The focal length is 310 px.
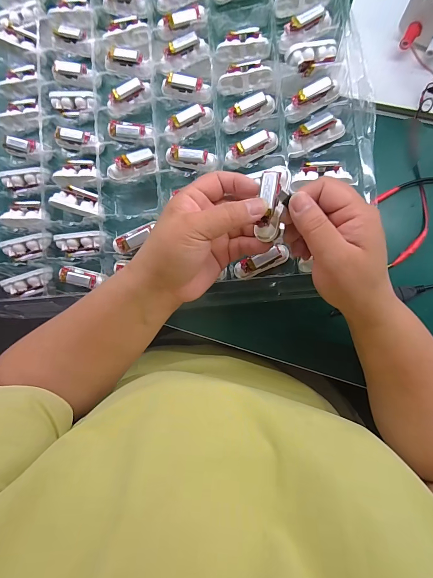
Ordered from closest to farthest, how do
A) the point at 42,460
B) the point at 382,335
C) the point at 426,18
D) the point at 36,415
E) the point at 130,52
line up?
the point at 42,460
the point at 36,415
the point at 382,335
the point at 426,18
the point at 130,52

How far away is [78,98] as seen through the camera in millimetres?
379

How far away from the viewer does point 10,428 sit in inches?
8.21

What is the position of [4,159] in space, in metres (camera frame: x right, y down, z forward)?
(-0.262, -0.161, 0.378)

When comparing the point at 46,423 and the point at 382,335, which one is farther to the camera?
the point at 382,335

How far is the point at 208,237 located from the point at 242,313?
0.224 m

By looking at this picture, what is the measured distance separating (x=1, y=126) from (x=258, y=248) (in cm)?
36.7

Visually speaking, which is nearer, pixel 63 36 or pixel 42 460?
pixel 42 460

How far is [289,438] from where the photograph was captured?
0.725 ft

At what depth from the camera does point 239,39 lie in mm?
359

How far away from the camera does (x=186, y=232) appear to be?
23.0cm

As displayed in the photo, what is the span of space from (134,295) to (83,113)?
0.879 ft

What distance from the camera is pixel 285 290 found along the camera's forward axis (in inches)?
13.24

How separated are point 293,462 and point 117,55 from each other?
0.456 metres

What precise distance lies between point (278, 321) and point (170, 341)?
179mm

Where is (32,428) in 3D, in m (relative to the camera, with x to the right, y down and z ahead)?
(-0.130, 0.099, 0.216)

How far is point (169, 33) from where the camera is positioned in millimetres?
370

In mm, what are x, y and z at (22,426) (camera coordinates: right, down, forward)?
(-135, 96, 213)

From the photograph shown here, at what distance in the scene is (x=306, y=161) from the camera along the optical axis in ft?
1.106

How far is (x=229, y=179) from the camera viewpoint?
26.9 cm

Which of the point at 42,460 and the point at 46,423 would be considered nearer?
the point at 42,460

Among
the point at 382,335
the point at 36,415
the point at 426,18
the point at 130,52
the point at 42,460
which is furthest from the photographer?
the point at 130,52

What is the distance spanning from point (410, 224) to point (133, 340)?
1.042 feet
